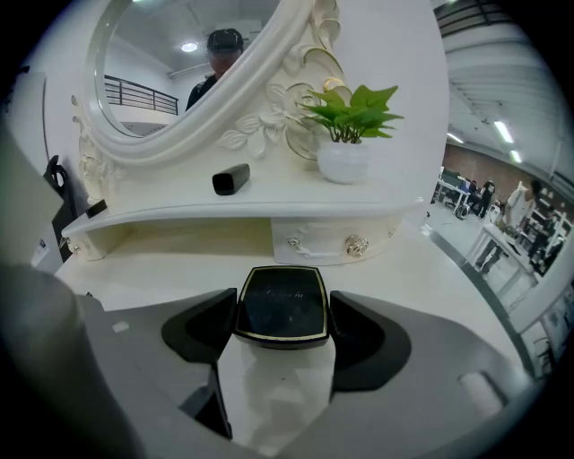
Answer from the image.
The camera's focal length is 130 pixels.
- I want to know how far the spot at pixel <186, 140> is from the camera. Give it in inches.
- Approximately 6.2 in.
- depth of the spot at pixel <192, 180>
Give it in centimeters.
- It's roughly 20.0 cm from the lens.
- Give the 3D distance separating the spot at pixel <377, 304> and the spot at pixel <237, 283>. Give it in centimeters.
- They're about 13.7 cm apart.
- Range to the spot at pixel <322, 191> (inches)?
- 5.0 in from the camera.
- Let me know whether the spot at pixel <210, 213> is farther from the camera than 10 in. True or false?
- false
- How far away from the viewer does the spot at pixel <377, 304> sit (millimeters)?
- Maybe 71 mm.
